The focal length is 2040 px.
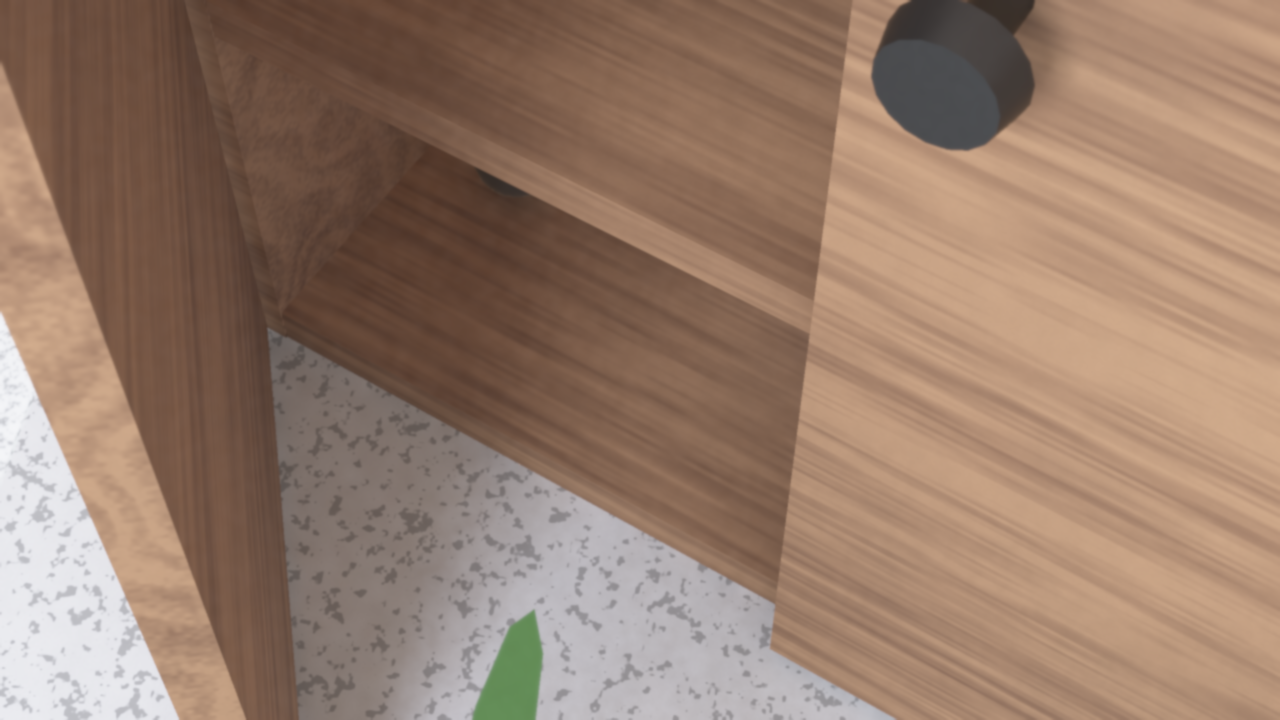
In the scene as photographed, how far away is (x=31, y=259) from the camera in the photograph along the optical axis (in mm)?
314

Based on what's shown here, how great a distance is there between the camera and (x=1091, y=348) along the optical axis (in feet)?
1.35

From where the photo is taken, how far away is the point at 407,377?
63.9 centimetres

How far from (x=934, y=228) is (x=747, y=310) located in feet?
0.80

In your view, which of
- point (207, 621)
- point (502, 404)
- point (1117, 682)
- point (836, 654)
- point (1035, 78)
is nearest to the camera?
point (1035, 78)

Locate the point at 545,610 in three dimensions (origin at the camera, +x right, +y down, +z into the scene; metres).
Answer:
(-0.028, 0.075, 0.609)

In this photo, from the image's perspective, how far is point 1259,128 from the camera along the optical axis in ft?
1.13

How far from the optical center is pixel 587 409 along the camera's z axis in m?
0.63

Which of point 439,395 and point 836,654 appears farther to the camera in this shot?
point 439,395

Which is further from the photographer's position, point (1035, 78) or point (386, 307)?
point (386, 307)

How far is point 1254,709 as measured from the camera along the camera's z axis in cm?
47.7

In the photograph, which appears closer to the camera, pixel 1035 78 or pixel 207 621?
pixel 1035 78

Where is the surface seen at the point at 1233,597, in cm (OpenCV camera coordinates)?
(13.1, 5.2, 44.9)

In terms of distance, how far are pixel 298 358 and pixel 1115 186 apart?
34.9 centimetres

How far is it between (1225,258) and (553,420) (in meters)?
0.29

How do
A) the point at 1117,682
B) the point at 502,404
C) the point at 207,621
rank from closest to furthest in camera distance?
the point at 207,621, the point at 1117,682, the point at 502,404

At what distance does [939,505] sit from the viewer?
1.602ft

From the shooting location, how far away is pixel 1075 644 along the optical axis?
1.642ft

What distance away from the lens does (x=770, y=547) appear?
60.6 centimetres

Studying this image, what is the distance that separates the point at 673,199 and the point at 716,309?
158mm

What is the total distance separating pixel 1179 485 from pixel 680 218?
138 millimetres

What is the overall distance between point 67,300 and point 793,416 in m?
0.34

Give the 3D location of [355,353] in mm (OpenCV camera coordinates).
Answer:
(-90, -2, 645)
